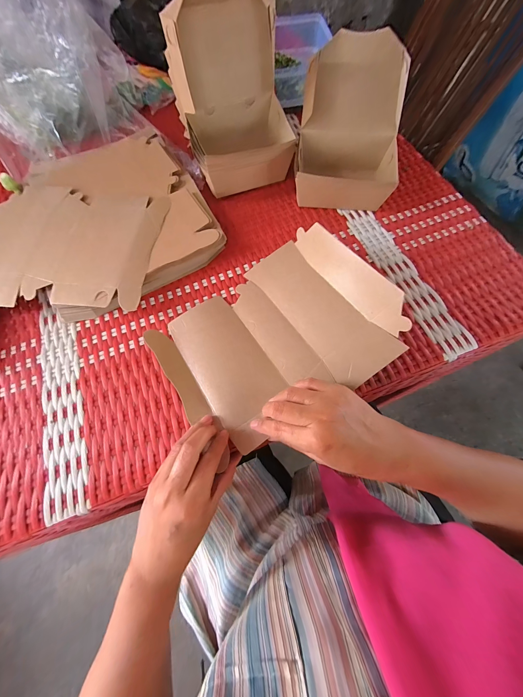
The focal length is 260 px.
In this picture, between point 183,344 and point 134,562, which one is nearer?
point 134,562

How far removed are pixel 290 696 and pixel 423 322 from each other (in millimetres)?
364

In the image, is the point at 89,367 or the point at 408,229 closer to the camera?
the point at 89,367

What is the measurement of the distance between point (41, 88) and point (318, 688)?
0.843 meters

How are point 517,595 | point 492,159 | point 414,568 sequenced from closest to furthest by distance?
1. point 517,595
2. point 414,568
3. point 492,159

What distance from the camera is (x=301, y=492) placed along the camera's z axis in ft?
1.462

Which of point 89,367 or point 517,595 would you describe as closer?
point 517,595

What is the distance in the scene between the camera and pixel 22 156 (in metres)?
0.477

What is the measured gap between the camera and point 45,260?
0.374 metres

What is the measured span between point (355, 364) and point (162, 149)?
1.555 ft

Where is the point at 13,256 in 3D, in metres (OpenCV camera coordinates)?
(-0.366, -0.136, 0.383)

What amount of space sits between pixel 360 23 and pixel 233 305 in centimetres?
142.2

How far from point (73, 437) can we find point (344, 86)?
578 millimetres

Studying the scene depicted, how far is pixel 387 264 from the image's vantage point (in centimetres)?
37.5

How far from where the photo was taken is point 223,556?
15.50 inches

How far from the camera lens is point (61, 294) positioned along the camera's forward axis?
346 mm

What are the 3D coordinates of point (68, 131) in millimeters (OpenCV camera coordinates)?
(-363, -409, 490)

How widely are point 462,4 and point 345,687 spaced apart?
4.726 ft

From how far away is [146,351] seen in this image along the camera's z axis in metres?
0.339

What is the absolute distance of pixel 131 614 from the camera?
0.235m

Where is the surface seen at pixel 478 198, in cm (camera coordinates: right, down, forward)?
(109.9, -76.1, 133.5)

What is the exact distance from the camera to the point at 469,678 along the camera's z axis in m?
0.149

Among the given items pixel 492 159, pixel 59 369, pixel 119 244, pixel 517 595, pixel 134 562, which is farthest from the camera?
pixel 492 159
